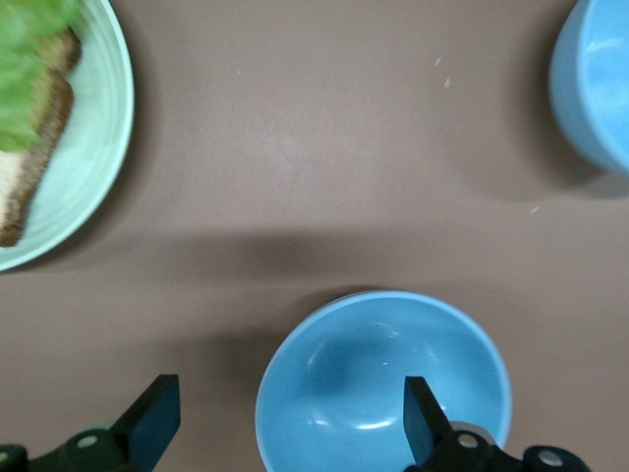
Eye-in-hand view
With pixel columns counted from the left edge, is the green plate near (88, 156)'s column minus the centre column negative or positive?
a: positive b: negative
b
Turn this picture through a full turn: is the green plate near (88, 156) then on the right or left of it?
a: right b: left
b
